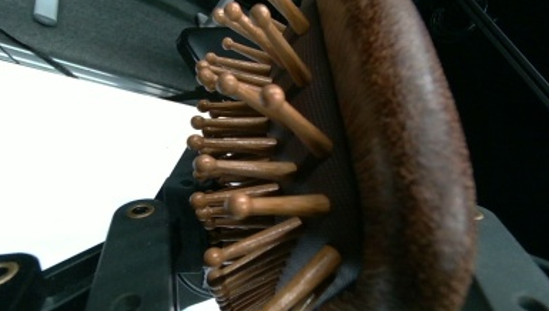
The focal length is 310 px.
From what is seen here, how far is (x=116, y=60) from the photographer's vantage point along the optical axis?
51.26 inches

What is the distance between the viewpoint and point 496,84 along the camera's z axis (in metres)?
1.052

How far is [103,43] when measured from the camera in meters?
1.300

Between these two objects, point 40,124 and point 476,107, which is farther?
point 476,107

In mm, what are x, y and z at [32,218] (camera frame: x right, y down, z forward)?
(-213, 56, 262)

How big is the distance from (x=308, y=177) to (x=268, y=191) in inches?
0.50

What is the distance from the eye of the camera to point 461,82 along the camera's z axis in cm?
113.9

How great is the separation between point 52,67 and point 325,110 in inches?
53.02

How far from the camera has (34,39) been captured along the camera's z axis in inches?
43.35

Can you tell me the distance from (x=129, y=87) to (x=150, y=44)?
1.064ft

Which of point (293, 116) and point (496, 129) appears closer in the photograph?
point (293, 116)

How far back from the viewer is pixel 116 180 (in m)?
0.332

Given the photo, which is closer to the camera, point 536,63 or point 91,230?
point 91,230

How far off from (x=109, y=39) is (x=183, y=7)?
639 millimetres

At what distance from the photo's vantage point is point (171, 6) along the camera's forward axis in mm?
1760

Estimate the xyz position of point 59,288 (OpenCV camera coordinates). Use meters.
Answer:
(-0.050, 0.031, 0.069)

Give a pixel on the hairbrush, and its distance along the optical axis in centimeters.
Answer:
(390, 153), 5.5 centimeters

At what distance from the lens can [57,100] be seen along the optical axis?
1.158 ft
